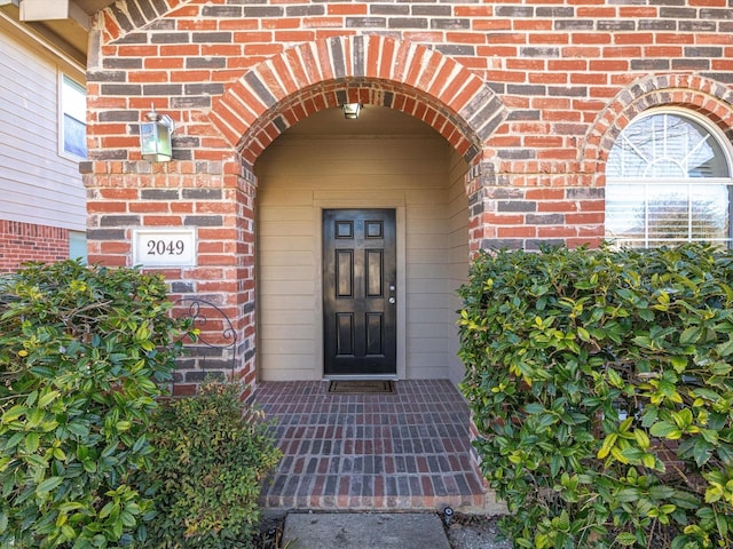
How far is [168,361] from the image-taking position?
6.46ft

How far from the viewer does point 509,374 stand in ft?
6.35

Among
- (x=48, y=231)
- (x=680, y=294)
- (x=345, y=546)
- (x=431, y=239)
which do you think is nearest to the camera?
(x=680, y=294)

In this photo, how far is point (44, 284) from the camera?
1807 millimetres

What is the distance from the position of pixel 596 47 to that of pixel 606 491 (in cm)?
254

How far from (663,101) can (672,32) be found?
0.44m

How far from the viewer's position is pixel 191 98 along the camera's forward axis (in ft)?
8.01

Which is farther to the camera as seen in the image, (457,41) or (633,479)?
(457,41)

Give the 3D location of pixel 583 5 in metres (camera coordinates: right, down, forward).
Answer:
(1.37, -1.70, 2.47)

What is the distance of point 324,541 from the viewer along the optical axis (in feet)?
7.01

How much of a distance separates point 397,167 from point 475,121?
7.37ft

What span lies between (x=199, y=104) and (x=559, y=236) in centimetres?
241

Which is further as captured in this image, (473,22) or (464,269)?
(464,269)

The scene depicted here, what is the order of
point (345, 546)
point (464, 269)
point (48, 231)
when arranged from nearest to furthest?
point (345, 546) < point (464, 269) < point (48, 231)

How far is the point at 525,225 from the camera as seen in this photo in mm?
2471

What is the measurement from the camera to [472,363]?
7.34 ft

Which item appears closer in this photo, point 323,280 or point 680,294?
point 680,294

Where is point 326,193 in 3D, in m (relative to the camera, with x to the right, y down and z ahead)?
(-0.47, -0.96, 4.67)

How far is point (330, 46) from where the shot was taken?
7.91ft

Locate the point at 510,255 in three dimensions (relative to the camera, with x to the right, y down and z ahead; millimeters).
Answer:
(790, -104, 2148)

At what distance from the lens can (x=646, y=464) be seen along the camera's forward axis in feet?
4.32

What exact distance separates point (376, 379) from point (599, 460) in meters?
3.16

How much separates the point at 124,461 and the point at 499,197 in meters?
2.39
